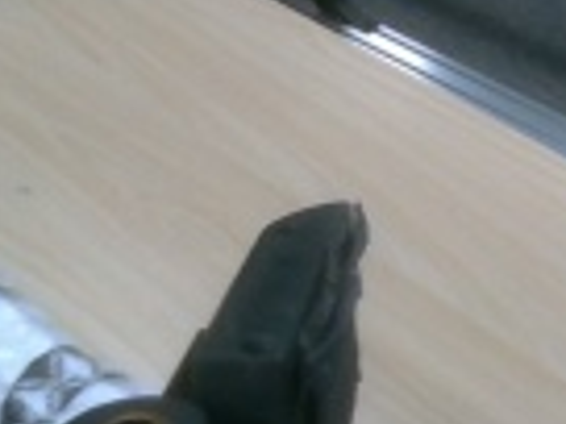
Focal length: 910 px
* **straight-line distance the surface at 6,168 to the surface at 247,376:** 466 mm
* **the surface at 22,168 camera distance:** 517 mm
* **the surface at 81,330/the surface at 6,168 farther from lens:** The surface at 6,168
